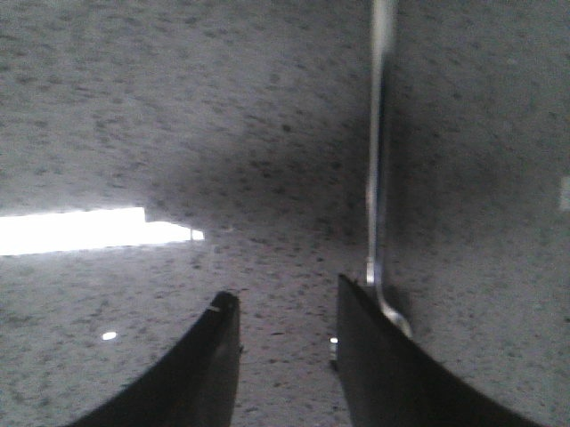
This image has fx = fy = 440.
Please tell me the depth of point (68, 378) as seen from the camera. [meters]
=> In camera coordinates, point (68, 378) has a depth of 0.192 m.
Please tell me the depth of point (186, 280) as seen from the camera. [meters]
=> In camera coordinates, point (186, 280) has a depth of 0.189 m.
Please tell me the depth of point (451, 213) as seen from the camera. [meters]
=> In camera coordinates, point (451, 213) has a depth of 0.195 m.
